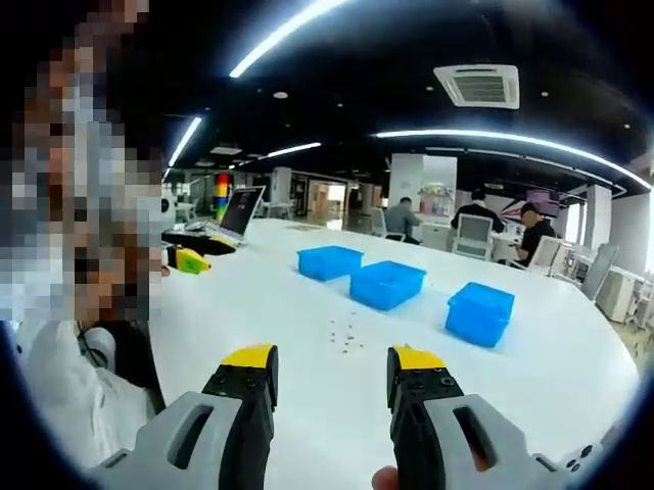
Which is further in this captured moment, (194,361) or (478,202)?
(478,202)

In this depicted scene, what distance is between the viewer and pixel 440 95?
79.76 inches

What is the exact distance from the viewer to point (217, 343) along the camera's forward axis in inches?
10.55

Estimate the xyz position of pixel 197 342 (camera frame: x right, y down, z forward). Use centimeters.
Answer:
(-20.0, 14.4, 25.8)

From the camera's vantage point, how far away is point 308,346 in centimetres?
29.6

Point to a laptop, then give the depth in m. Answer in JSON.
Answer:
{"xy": [238, 211], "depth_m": 0.958}

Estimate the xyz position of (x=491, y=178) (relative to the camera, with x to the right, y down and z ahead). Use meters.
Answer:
(3.907, -1.676, 4.018)

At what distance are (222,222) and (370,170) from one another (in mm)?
4133

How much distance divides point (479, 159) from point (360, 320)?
5.43 meters

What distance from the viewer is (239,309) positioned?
37.4 cm

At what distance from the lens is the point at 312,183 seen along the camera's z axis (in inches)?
191.73

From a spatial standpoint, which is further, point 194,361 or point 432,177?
point 432,177

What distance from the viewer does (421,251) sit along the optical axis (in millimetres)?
1018

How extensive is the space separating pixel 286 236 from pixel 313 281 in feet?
2.09

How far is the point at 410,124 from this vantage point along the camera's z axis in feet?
10.36

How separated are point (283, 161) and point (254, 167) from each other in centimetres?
82.4

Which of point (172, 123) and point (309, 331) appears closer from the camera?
point (309, 331)

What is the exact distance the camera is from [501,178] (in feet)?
12.63

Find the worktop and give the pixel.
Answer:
(571,378)
